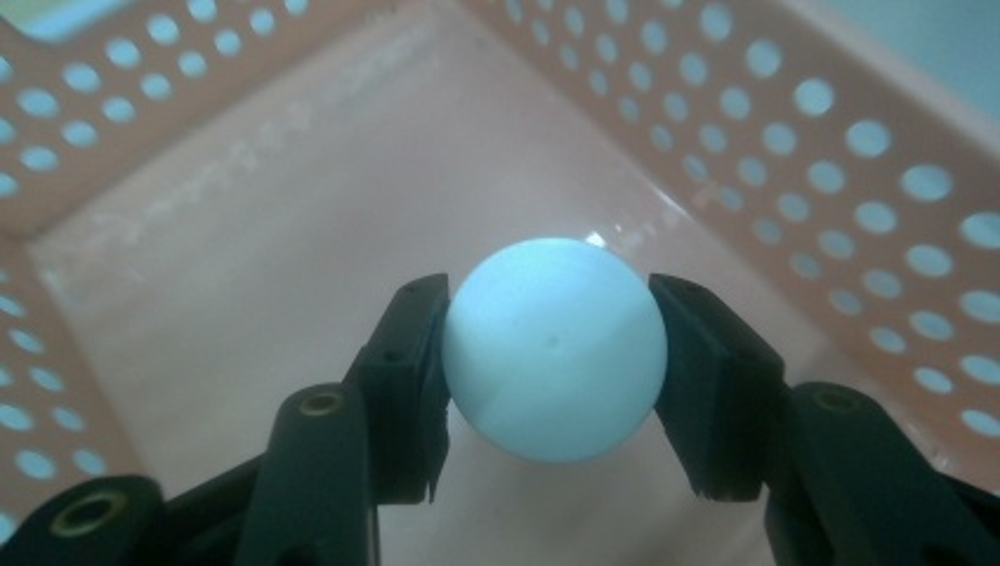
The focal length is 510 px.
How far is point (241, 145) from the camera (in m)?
0.199
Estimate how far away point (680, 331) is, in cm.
8.2
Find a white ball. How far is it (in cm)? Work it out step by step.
Pixel: (553, 347)
Endpoints: (444, 350), (666, 350)
Apparent size = 666 - 444 = 222 px
Actual size ≈ 3.4 cm
Distance from the camera = focal length · actual size / apparent size = 510 · 3.4 / 222 = 7.8 cm
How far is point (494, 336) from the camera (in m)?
0.079
